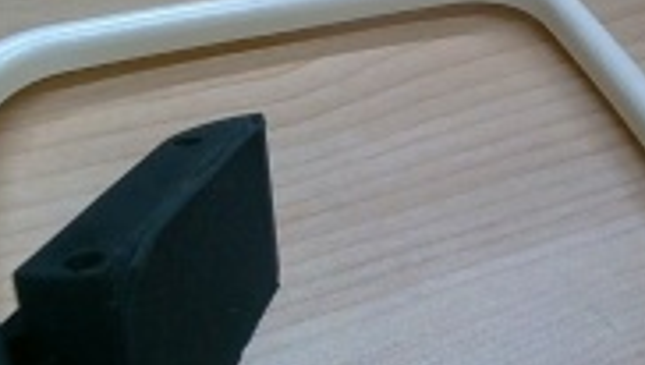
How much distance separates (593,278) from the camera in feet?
0.527

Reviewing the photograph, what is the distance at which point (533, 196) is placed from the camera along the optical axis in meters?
0.176

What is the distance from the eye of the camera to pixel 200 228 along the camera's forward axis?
8.4cm

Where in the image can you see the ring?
(274, 12)

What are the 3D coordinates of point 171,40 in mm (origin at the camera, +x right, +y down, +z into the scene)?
(-37, -36, 206)

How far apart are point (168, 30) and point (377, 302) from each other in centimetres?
9.2

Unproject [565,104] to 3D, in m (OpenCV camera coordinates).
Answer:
(0.064, -0.020, 0.195)

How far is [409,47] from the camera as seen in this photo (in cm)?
21.3

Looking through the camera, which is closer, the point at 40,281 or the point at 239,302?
the point at 40,281

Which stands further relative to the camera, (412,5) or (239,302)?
(412,5)

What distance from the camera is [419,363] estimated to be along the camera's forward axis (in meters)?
0.152

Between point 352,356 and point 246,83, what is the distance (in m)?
0.083

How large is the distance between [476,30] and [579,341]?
0.329 feet

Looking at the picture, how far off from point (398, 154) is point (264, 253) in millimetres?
93

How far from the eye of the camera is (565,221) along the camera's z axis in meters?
0.171

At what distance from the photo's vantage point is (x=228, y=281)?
91 millimetres

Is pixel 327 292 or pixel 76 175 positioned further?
pixel 76 175

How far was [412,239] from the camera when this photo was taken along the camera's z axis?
0.171 meters
